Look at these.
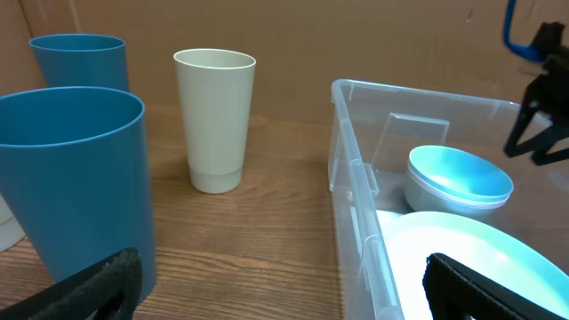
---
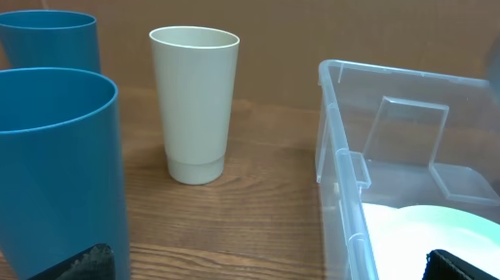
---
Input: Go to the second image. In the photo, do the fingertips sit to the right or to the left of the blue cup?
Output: Right.
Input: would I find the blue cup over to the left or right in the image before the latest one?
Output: Left.
